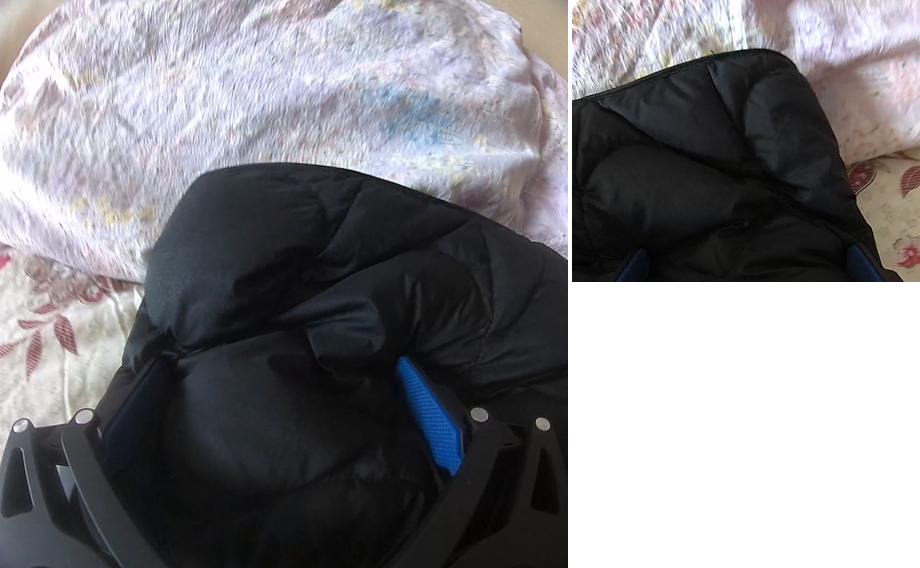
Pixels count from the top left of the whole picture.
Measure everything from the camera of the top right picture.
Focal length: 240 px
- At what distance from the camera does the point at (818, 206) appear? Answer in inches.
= 4.2
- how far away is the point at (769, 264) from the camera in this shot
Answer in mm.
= 90
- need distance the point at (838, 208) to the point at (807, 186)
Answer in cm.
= 1.9
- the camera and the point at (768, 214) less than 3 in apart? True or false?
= false
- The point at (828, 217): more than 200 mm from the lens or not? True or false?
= false
